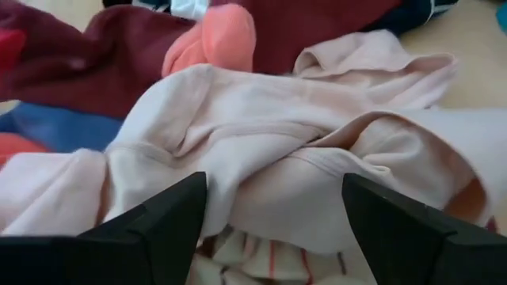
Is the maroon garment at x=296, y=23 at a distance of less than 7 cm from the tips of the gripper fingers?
No.
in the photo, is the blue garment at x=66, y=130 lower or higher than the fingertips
Higher.
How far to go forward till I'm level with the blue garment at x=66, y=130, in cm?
About 4.9 cm.
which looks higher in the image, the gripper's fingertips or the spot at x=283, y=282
The gripper's fingertips.
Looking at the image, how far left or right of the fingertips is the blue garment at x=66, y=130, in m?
Left by 0.123 m.
